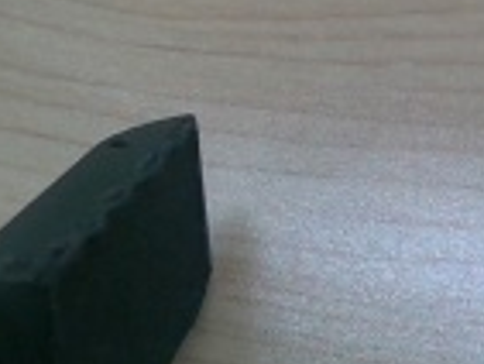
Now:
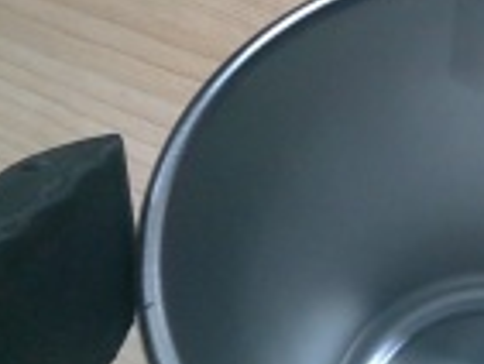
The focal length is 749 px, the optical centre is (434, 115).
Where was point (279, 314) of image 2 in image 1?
out of view
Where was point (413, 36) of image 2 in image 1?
out of view
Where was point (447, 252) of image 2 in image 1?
out of view
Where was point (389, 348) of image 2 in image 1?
out of view
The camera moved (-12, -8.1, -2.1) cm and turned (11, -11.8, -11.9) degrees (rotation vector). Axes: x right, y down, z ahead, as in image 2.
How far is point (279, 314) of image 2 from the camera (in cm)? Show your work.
Match in image 1: out of view, so can't triangulate
Estimated depth: about 10.4 cm
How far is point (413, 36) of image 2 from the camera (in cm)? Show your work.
Match in image 1: out of view, so can't triangulate
Estimated depth: about 10.6 cm
